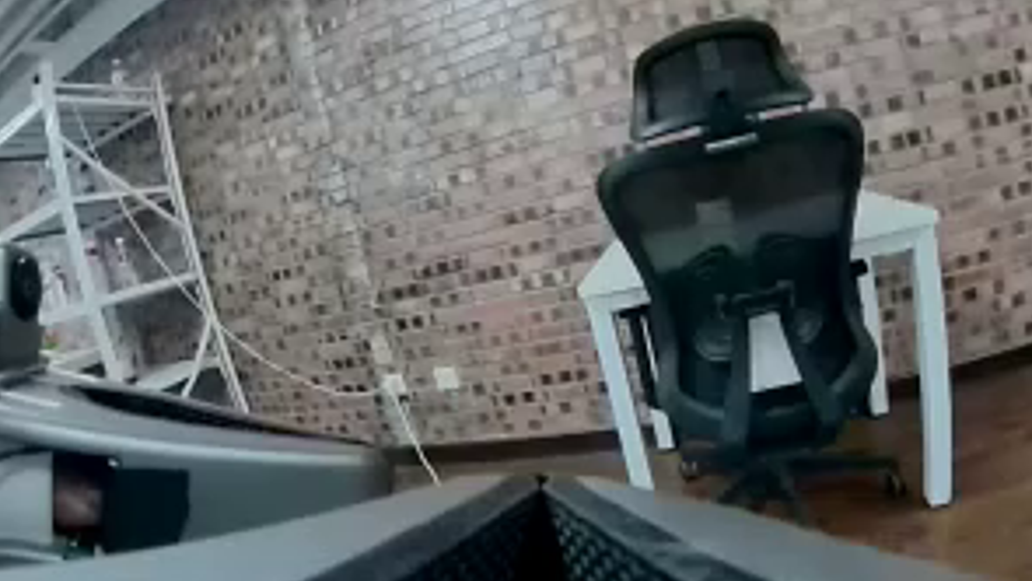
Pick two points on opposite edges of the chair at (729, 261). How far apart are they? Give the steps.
True size ≈ 45.4 cm
Opposite edges: (633, 269), (853, 252)
Size in the image = √((853 - 633)² + (269 - 252)²) = 221 px
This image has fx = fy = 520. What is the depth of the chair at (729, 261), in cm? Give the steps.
Depth = focal length × true size / size in the image = 520 × 45.4 / 221 = 106.8 cm
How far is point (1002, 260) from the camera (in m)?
1.406
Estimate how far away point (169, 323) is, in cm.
232.4
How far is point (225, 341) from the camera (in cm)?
221.8
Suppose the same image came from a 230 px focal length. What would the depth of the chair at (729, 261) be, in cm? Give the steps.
Depth = focal length × true size / size in the image = 230 × 45.4 / 221 = 47.2 cm
